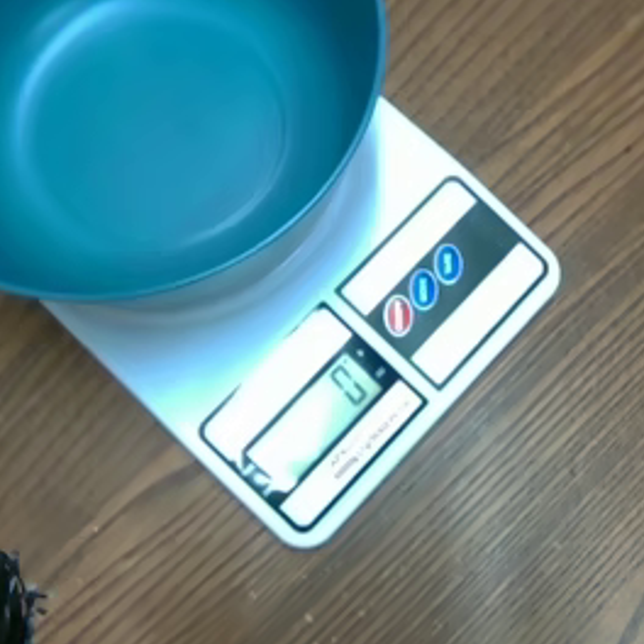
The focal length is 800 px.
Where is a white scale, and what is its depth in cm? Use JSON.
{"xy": [298, 374], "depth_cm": 29.9}
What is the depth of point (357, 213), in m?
0.312
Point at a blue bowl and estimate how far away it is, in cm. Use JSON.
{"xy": [108, 45], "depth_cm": 30.5}
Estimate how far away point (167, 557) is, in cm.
30.0
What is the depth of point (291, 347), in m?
0.300
